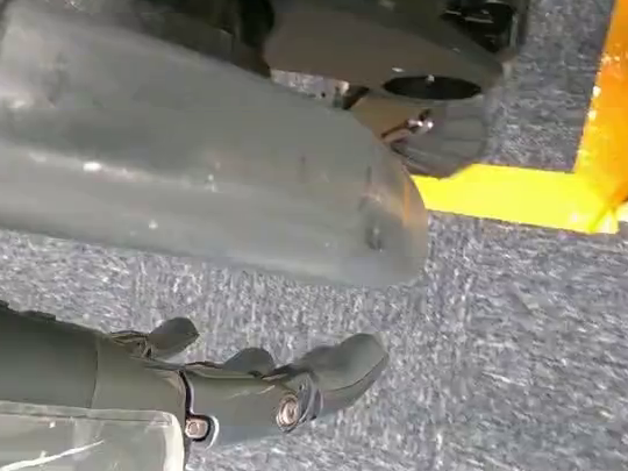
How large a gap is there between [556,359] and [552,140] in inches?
9.71

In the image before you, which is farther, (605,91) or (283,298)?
(283,298)

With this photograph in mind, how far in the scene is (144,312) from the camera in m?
0.76

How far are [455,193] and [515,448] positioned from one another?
0.30 meters

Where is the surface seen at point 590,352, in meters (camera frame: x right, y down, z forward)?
(0.298, 0.128, 0.588)

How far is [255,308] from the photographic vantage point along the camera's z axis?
2.336ft

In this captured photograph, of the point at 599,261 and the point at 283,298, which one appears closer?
the point at 599,261

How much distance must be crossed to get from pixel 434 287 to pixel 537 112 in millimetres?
234

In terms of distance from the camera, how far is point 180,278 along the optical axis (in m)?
0.74

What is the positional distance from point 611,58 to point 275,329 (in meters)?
0.51

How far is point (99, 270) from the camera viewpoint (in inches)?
31.04

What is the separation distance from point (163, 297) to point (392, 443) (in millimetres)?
381

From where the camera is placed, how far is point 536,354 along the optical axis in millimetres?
605

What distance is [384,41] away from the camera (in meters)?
0.20

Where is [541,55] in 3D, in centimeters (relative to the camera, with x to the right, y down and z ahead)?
(25.5, -20.5, 60.0)

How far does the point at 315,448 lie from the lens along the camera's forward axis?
68.8cm

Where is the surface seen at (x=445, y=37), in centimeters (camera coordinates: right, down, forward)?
(5.0, -7.7, 20.0)

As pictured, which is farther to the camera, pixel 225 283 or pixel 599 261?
pixel 225 283

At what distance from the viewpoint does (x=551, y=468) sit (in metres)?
0.60

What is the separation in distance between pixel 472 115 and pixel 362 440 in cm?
42.9

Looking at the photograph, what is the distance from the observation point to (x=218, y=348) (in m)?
0.73
